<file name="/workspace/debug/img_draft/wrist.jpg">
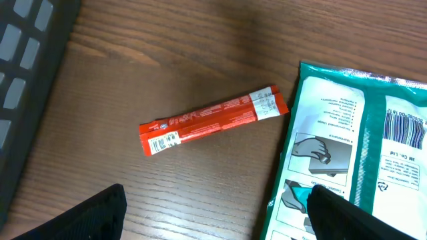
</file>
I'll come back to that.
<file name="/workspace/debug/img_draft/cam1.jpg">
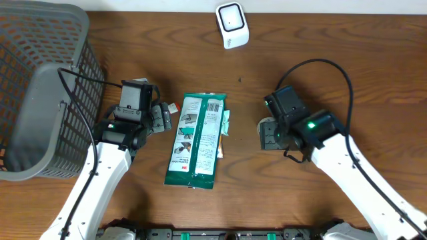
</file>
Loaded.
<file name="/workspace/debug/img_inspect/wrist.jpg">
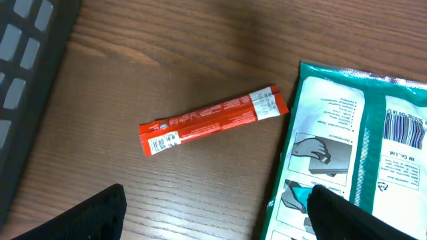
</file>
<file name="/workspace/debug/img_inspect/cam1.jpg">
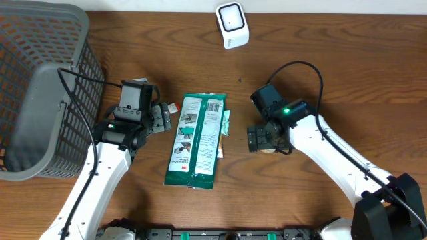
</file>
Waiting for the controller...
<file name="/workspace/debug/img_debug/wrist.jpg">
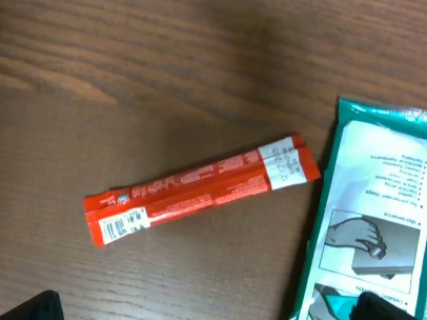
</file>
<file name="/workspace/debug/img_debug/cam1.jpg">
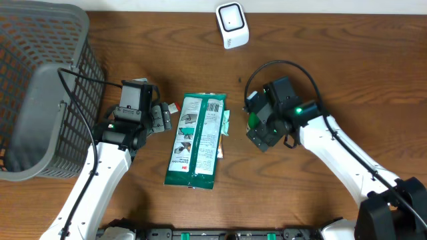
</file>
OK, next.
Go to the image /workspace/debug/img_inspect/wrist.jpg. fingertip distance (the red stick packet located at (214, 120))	5.4 inches.
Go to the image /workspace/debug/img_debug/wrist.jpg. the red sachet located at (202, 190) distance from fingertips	5.4 inches.
